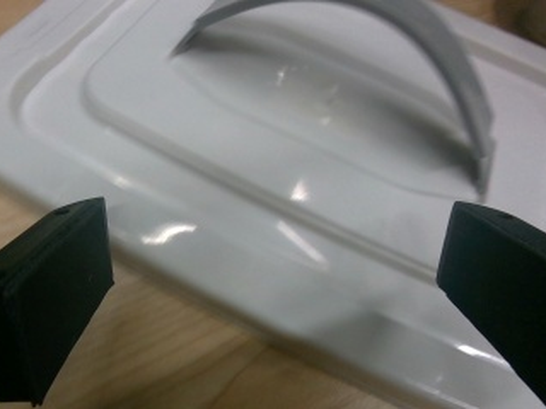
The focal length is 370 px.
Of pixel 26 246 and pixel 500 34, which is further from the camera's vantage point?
pixel 500 34

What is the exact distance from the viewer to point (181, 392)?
0.340ft

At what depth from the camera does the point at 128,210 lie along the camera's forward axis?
0.122m

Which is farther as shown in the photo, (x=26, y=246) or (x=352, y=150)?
(x=352, y=150)

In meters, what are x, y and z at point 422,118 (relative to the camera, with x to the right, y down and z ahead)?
(0.064, -0.037, 0.165)

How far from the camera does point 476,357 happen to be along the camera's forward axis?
10.6 cm

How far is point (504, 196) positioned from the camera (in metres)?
0.147

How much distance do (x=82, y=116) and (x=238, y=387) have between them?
0.109 metres

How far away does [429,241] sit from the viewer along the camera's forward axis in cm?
13.8

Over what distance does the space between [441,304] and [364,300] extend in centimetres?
2.2

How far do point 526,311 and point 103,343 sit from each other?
104 mm

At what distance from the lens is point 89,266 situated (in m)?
0.078

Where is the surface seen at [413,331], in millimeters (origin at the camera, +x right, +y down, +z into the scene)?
(40, 36, 108)

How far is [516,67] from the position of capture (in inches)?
7.52

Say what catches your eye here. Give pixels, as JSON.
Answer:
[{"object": "grey arch", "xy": [437, 43]}]

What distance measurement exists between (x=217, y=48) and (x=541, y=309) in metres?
0.144

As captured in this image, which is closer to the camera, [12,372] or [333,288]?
[12,372]

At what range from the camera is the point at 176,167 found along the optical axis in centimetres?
13.2
